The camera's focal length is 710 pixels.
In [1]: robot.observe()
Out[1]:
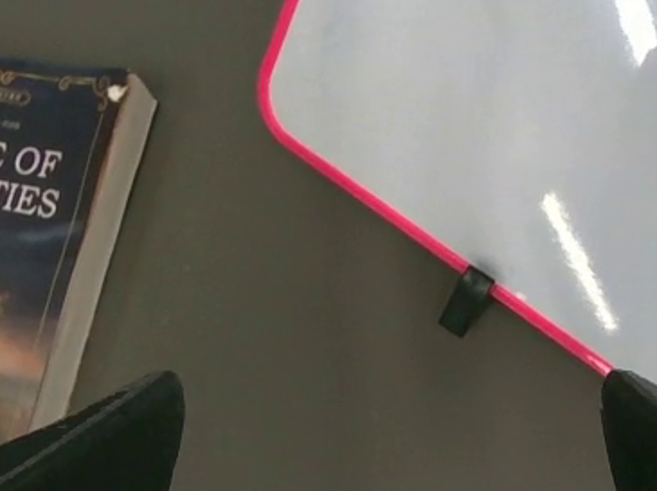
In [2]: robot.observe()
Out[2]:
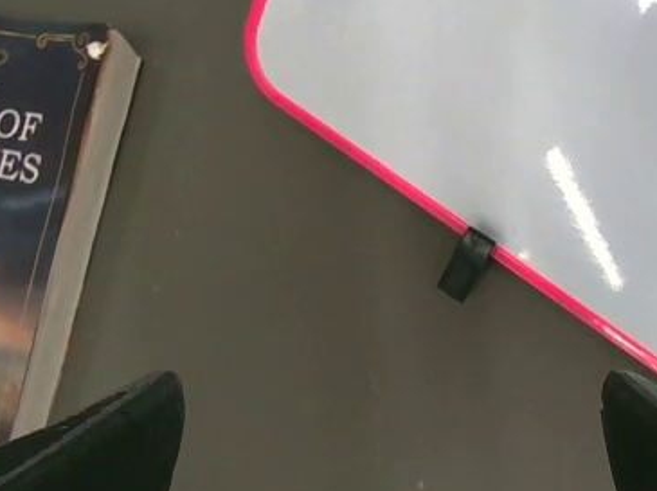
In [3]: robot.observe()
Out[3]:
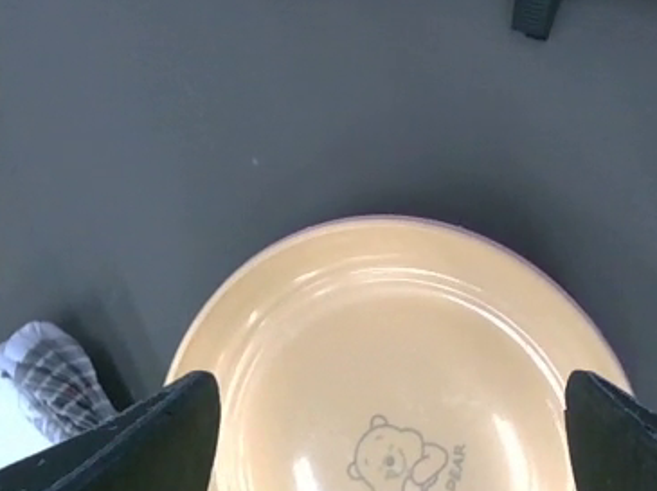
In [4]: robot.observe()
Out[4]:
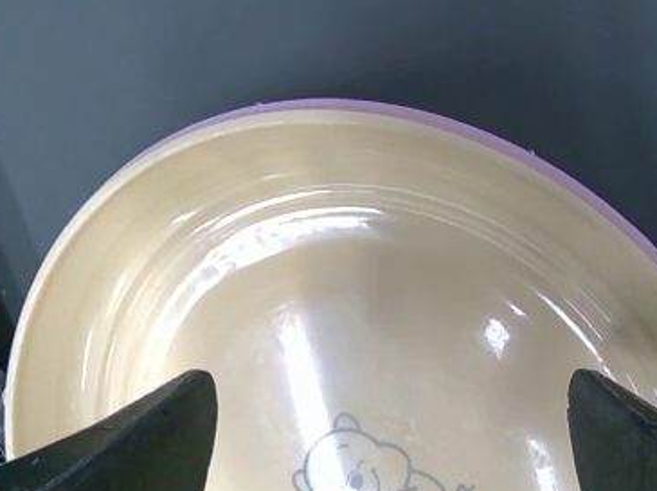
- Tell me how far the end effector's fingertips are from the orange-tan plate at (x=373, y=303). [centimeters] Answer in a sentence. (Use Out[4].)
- The orange-tan plate at (x=373, y=303) is located 2.8 cm from the end effector's fingertips.
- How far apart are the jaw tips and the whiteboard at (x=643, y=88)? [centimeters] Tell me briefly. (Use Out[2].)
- Distance from the fingertips to the whiteboard at (x=643, y=88): 15.0 cm.
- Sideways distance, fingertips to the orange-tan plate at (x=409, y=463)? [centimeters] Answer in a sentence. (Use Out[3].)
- The lateral offset of the orange-tan plate at (x=409, y=463) from the gripper fingertips is 0.4 cm to the right.
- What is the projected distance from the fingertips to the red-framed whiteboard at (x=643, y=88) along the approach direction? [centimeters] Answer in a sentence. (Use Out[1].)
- For the fingertips to be even with the red-framed whiteboard at (x=643, y=88), the arm must advance 13.2 cm.
